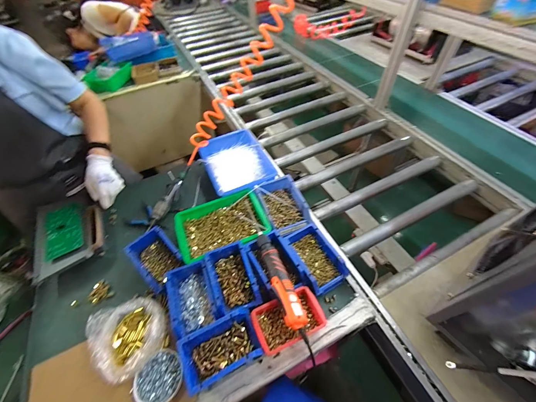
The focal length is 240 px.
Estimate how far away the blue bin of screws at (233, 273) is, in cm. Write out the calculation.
Edge pixels: (227, 245), (248, 308)
Physical span ~ 16.7 cm
Span in pixels = sqrt((248 - 227)**2 + (308 - 245)**2) = 66 px
Distance from the camera = focal length * physical span / span in pixels = 240 * 16.7 / 66 = 60.7 cm
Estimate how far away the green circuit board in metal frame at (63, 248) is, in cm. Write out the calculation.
Edge pixels: (99, 207), (32, 284)
Physical span ~ 31.1 cm
Span in pixels = sqrt((99 - 32)**2 + (284 - 207)**2) = 102 px
Distance from the camera = focal length * physical span / span in pixels = 240 * 31.1 / 102 = 73.2 cm
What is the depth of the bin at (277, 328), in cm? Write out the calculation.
Edge pixels: (256, 335), (319, 304)
Physical span ~ 16.3 cm
Span in pixels = sqrt((319 - 256)**2 + (335 - 304)**2) = 70 px
Distance from the camera = focal length * physical span / span in pixels = 240 * 16.3 / 70 = 55.9 cm
